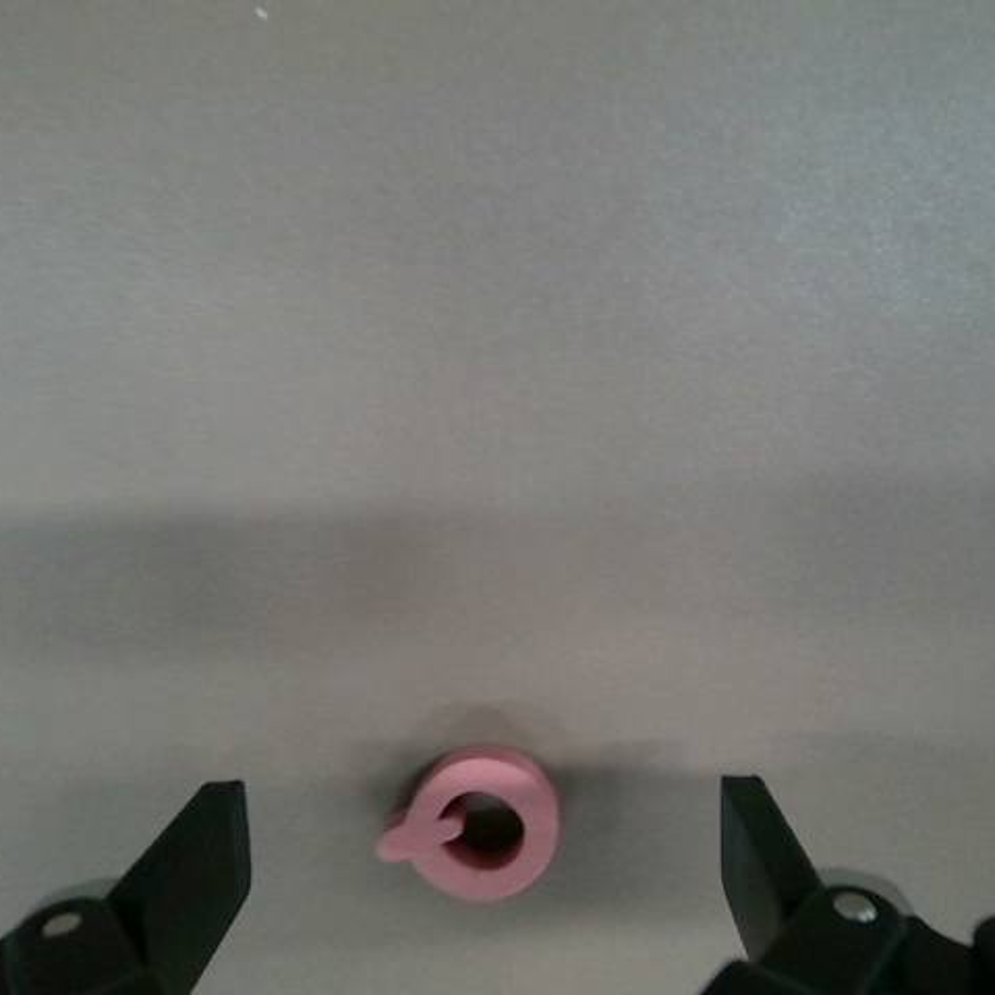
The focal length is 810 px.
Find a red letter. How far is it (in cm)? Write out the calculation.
Pixel: (519, 855)
Endpoints: (443, 889), (518, 751)
Size in the image = sqrt((518 - 443)^2 + (889 - 751)^2) = 157 px
Physical size ≈ 3.5 cm
Distance = focal length * physical size / size in the image = 810 * 3.5 / 157 = 18.1 cm
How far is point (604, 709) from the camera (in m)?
0.178
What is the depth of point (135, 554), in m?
0.172
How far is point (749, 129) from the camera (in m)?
0.161
